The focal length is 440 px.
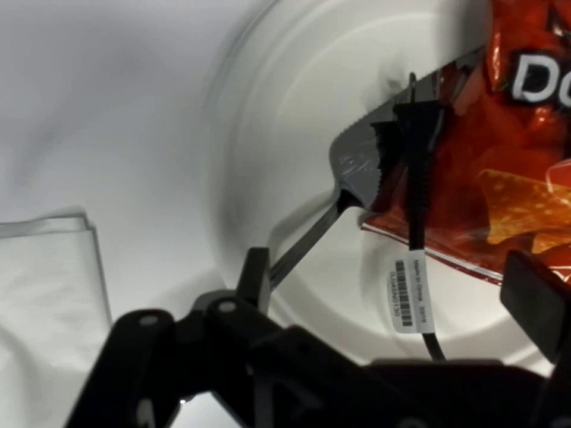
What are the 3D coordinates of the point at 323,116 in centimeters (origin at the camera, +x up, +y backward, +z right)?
(4.9, -21.7, 1.9)

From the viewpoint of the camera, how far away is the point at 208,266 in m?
0.21

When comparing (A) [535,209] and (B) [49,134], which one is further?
(B) [49,134]

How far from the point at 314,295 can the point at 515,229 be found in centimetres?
9.6

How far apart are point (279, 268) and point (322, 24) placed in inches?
4.75

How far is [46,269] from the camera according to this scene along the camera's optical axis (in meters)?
0.21

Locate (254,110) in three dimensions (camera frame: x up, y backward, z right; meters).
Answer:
(0.050, -0.211, -0.015)

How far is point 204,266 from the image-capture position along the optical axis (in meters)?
0.21

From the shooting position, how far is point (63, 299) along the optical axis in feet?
0.68

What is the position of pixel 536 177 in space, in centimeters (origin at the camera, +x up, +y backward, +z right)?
(1.5, -17.3, 10.2)

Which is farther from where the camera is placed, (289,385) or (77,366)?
(77,366)

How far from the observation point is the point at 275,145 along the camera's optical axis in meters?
0.22

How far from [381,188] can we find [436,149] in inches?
1.26

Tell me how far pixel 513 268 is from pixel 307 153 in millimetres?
109

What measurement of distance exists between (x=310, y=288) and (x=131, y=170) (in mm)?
104

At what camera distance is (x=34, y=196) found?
211mm

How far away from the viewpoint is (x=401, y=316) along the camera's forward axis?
0.19 metres

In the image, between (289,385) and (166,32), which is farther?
(166,32)

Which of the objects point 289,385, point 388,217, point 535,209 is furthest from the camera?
point 388,217

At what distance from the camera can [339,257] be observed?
217 mm

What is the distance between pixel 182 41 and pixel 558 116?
0.17 m

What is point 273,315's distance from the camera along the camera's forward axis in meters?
0.20

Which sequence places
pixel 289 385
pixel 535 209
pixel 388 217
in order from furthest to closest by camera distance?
pixel 388 217 > pixel 535 209 > pixel 289 385
